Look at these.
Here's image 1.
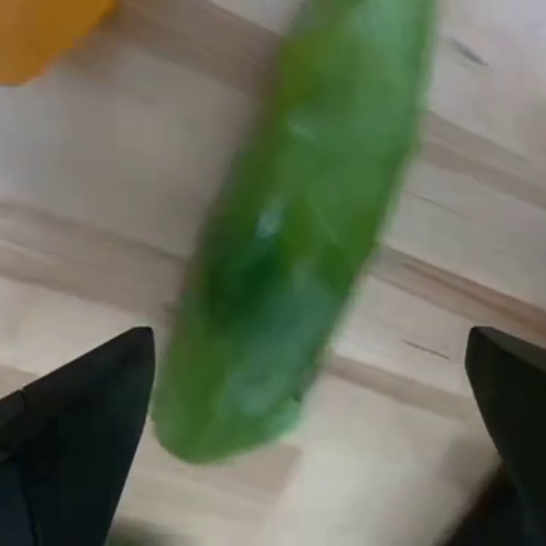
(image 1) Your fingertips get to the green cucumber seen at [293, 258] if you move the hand 0.2 inches to the left, 0.5 inches up and 0.9 inches forward.
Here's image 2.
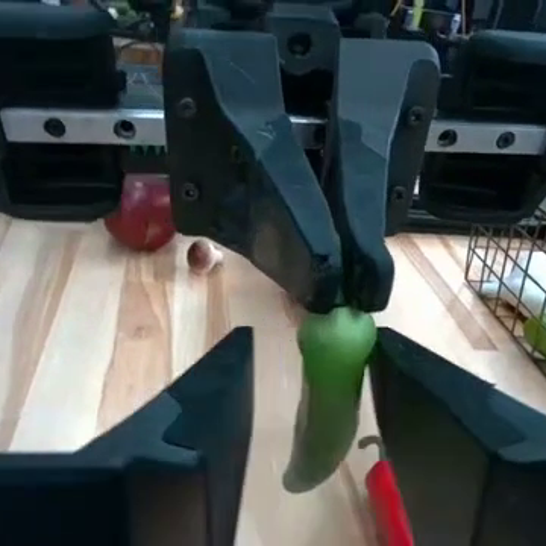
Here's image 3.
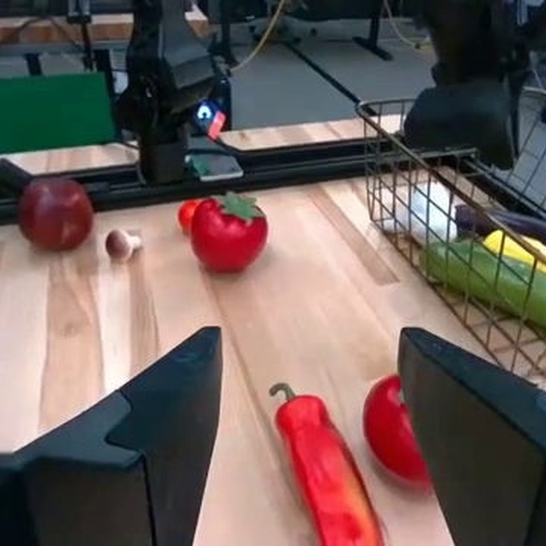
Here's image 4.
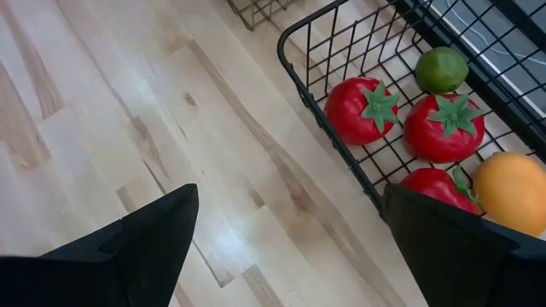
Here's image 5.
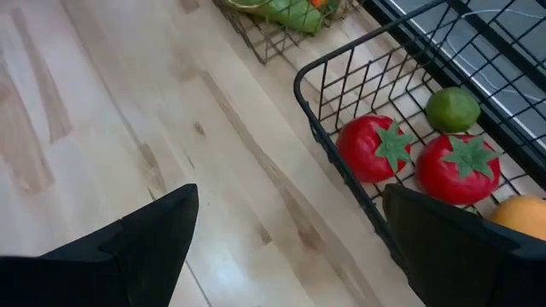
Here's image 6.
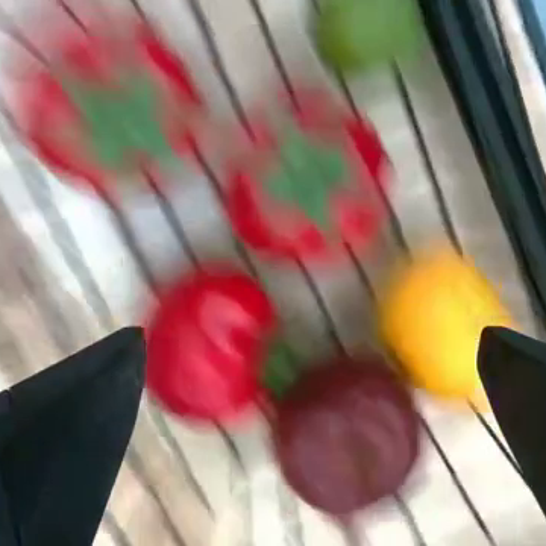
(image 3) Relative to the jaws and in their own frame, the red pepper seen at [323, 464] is 0.6 inches to the right, 5.5 inches down and 4.6 inches forward.
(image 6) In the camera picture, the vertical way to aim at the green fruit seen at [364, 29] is up.
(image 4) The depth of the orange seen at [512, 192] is 9.6 inches.
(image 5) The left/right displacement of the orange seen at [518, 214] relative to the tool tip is 8.3 inches to the right.
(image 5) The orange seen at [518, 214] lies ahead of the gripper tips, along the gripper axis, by 4.5 inches.
